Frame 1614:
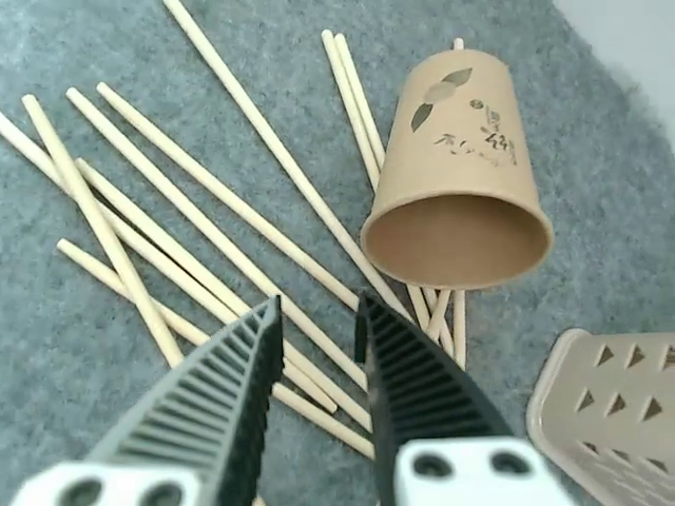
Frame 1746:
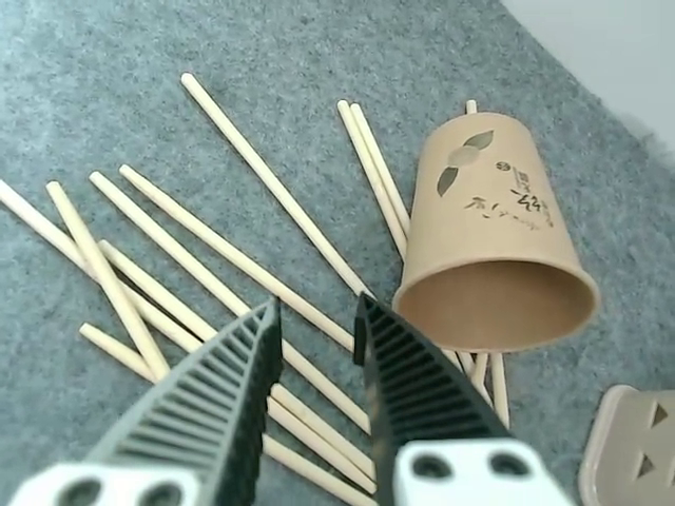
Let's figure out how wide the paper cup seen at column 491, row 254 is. 6.2 centimeters.
